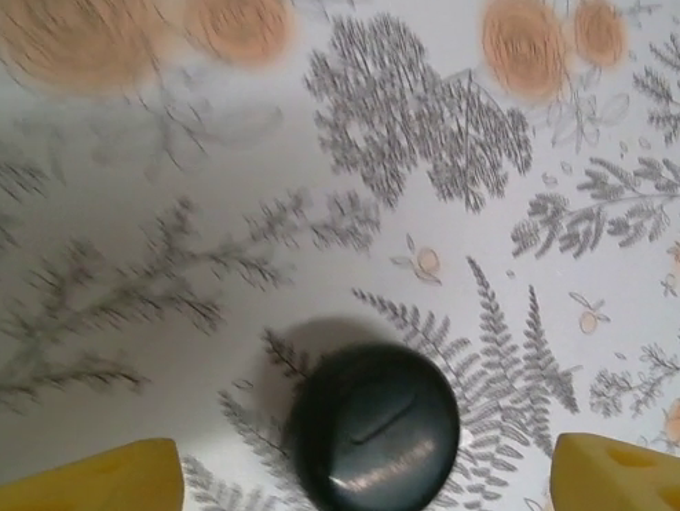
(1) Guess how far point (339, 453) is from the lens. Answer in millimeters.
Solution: Roughly 130mm
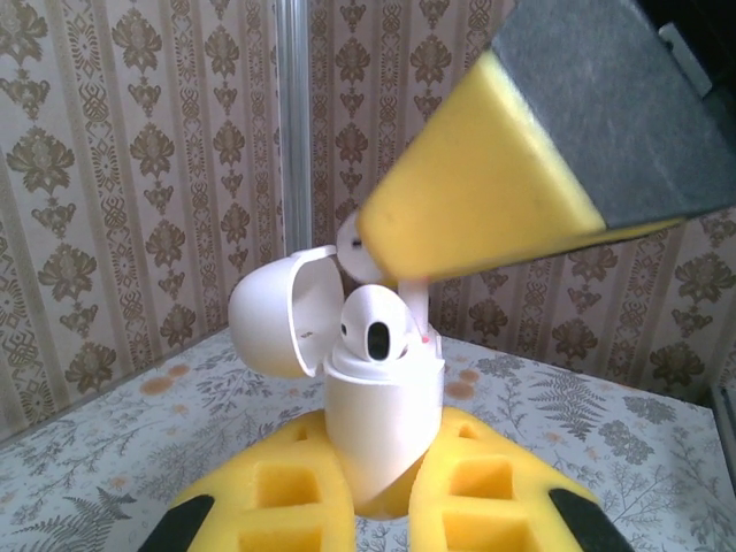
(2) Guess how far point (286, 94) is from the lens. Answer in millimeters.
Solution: Roughly 807mm
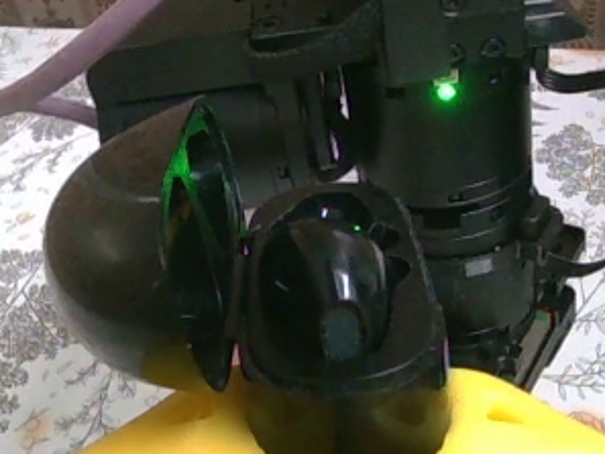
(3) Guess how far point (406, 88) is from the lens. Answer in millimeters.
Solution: Roughly 212mm
